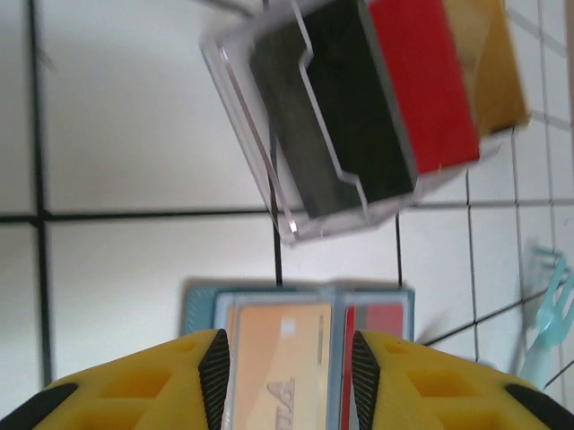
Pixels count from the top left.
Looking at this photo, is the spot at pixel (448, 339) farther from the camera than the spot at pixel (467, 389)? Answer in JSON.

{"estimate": true}

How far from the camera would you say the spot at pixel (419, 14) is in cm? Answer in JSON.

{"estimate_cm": 16}

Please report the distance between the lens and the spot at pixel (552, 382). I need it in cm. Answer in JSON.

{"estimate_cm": 40}

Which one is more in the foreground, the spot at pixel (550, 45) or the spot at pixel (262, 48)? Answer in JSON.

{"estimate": "spot at pixel (262, 48)"}

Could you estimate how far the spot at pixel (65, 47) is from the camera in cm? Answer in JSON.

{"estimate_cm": 13}

